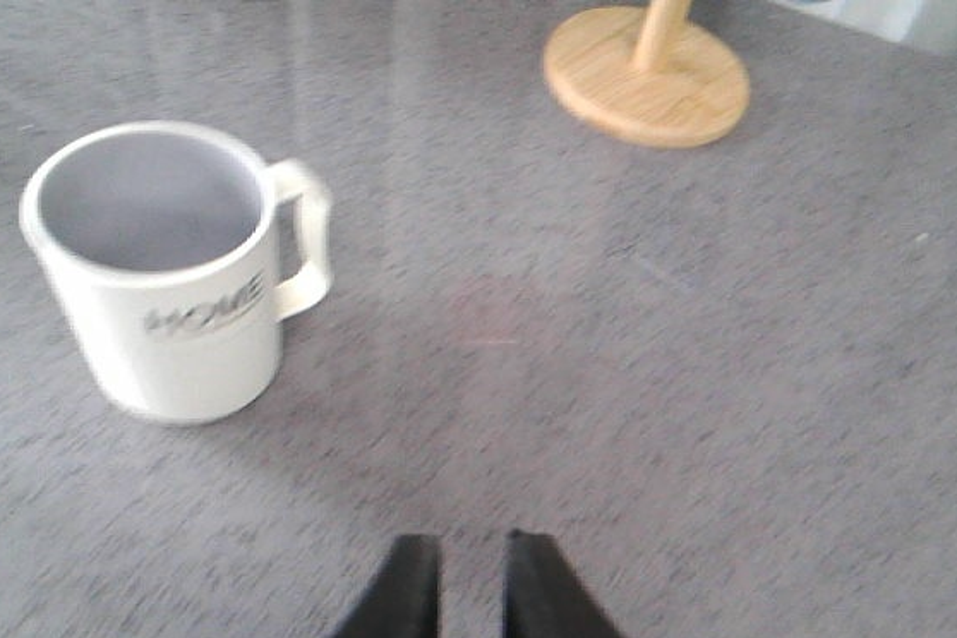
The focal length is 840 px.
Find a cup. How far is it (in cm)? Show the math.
Pixel: (150, 218)
Endpoints: (131, 124), (264, 390)
Apparent span = sqrt((264 - 131)**2 + (390 - 124)**2) = 297 px
Real span ~ 11.5 cm
Distance = focal length * real span / apparent span = 840 * 11.5 / 297 = 32.5 cm
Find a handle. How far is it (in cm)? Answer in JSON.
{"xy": [294, 180], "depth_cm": 34.9}
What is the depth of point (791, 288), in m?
0.453
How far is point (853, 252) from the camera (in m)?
0.475
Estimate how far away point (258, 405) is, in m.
0.362
